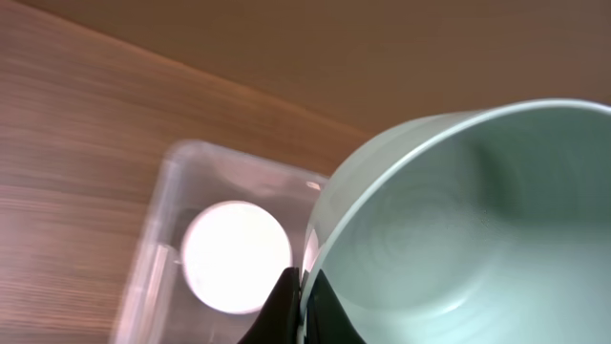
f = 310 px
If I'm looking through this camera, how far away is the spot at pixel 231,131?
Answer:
48 centimetres
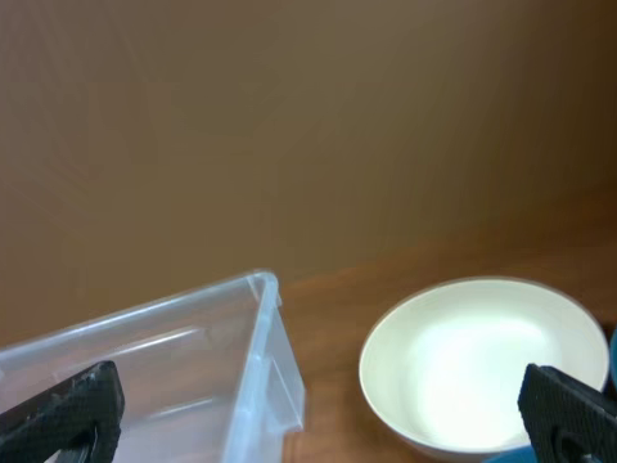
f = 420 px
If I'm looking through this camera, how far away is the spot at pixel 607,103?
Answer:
56 centimetres
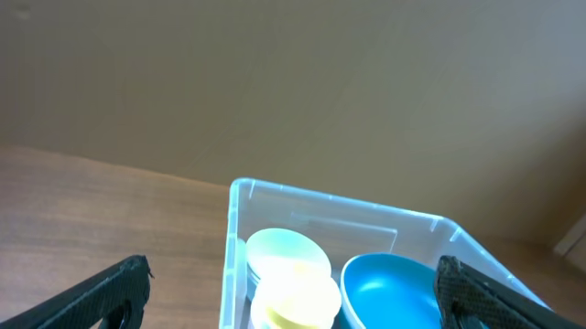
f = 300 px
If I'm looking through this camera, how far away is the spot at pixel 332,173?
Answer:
69 centimetres
